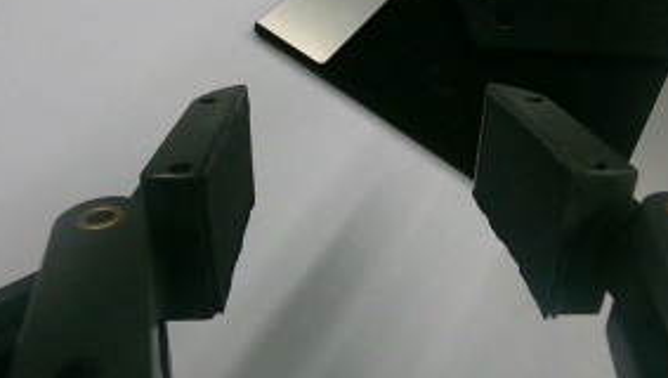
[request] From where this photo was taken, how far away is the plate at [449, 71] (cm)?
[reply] Around 18.3 cm.
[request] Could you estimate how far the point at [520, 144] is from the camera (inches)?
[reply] Around 3.7 in.
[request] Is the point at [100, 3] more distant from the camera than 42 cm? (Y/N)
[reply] N.
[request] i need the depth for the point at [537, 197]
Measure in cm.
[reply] Around 8.9 cm.
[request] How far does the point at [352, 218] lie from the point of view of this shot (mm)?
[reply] Around 154 mm.
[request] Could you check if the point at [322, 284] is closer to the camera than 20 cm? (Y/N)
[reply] Y.
